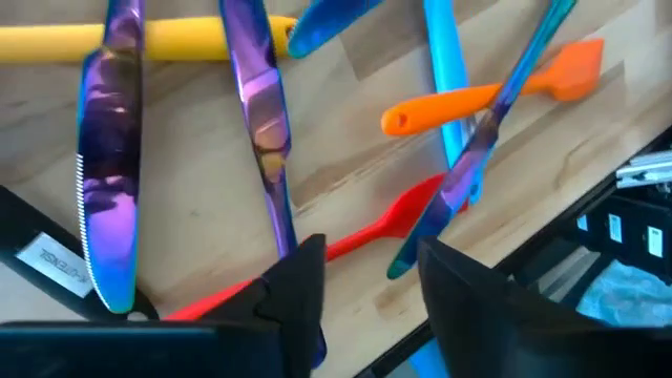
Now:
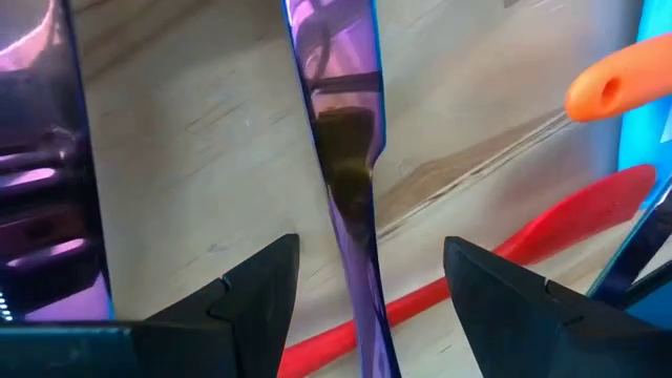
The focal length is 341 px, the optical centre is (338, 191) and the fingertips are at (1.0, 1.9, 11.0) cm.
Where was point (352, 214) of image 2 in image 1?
[273, 191]
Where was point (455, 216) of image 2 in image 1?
[346, 202]
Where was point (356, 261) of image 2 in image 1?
[281, 222]
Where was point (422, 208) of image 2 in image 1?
[325, 196]
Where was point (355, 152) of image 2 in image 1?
[276, 154]
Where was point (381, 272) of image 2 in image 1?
[296, 233]
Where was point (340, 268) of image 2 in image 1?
[271, 229]
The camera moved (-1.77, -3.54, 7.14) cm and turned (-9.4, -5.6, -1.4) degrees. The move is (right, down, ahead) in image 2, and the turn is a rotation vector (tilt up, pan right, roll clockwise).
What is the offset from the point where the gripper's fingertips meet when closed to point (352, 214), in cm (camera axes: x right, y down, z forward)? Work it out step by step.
Same point in image 1: (273, 191)
Lens distortion: small
Without the rotation = (273, 191) rotated by (9.4, 5.6, 1.4) degrees = (307, 134)
Parallax in y = 134 − 214 = -80 px
Pixels from centre = 134 − 191 = -57 px
Depth = (focal length × move down − pixels from centre × move ahead) ÷ parallax = (341 × (-3.54) − (-57) × 7.14) ÷ (-80) = (-1207.14 − (-406.98)) ÷ (-80) = -800.16 ÷ (-80) = 10.0 cm
Right of the camera = (x − centre x) × depth ÷ focal length = (352 − 338) × 10.0 ÷ 341 = 0.4 cm
Down from the camera = (y − centre y) × depth ÷ focal length = (214 − 191) × 10.0 ÷ 341 = 0.7 cm
Offset = (right, down, depth) − fingertips = (0.4, 0.7, 10.0) − (1.0, 1.9, 11.0) = (-0.6, -1.2, -1.0) cm
Between the fingers? maybe
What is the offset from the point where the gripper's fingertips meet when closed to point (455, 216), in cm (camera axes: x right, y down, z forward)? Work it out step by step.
Same point in image 1: (346, 202)
Lens distortion: small
Without the rotation = (346, 202) rotated by (9.4, 5.6, 1.4) degrees = (380, 146)
Parallax in x = 380 − 455 = -75 px
Pixels from centre = 380 − 338 = 42 px
Depth = (focal length × move right − pixels from centre × move ahead) ÷ parallax = (341 × (-1.77) − 42 × 7.14) ÷ (-75) = (-603.57 − 299.88) ÷ (-75) = -903.45 ÷ (-75) = 12.0 cm
Right of the camera = (x − centre x) × depth ÷ focal length = (455 − 338) × 12.0 ÷ 341 = 4.1 cm
Down from the camera = (y − centre y) × depth ÷ focal length = (216 − 191) × 12.0 ÷ 341 = 0.9 cm
Offset = (right, down, depth) − fingertips = (4.1, 0.9, 12.0) − (1.0, 1.9, 11.0) = (3.1, -1.0, 1.0) cm
Between the fingers? maybe
